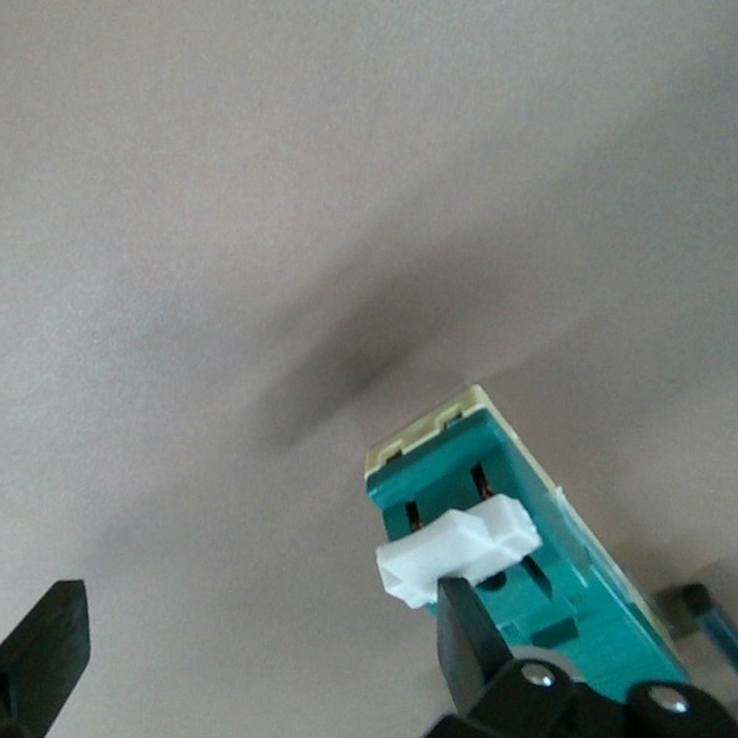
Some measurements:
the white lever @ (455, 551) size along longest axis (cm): 4.2
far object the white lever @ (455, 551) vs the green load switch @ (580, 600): green load switch
